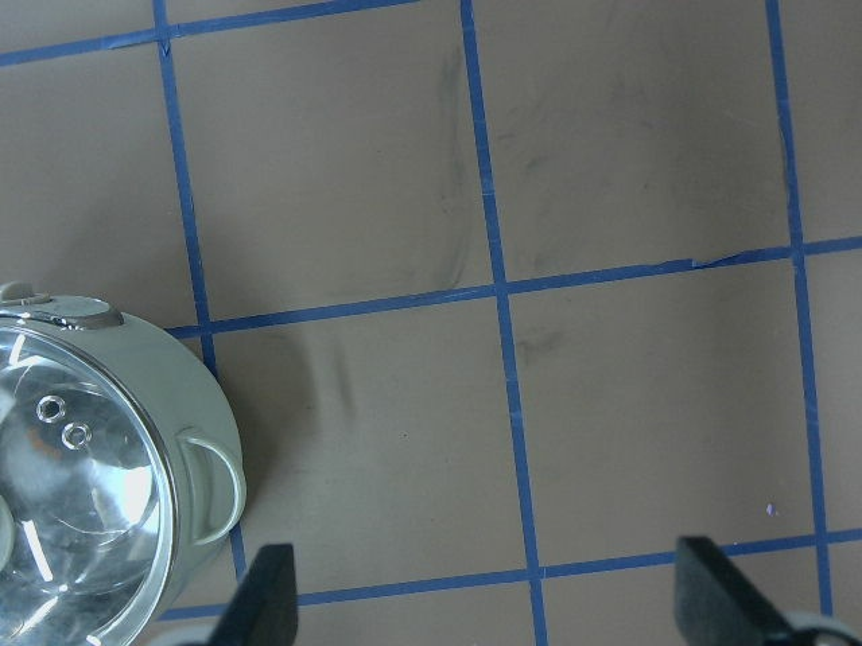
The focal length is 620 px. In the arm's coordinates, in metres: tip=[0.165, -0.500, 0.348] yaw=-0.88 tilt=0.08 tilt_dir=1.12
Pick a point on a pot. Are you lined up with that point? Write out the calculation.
Pot: at (124, 481)
Spot straight below the gripper: (465, 385)
Offset right in the image: about -0.235 m
Offset up in the image: about -0.050 m
Image right, in the arm's axes = (cos(yaw), sin(yaw)) = (cos(-0.88), sin(-0.88)) = (0.637, -0.771)
Image up, in the arm's axes = (-sin(yaw), cos(yaw)) = (0.771, 0.637)
Move = offset right * image right + offset up * image up = -0.235 * (0.637, -0.771) + (-0.050) * (0.771, 0.637) = (-0.188, 0.149) m
Goal = tip + move = (0.165, -0.500) + (-0.188, 0.149) = (-0.023, -0.351) m
Distance to move = sqrt((-0.188)^2 + 0.149^2) = 0.240 m
Lined up (within 0.02 m)? 0.240 >= 0.02, so no
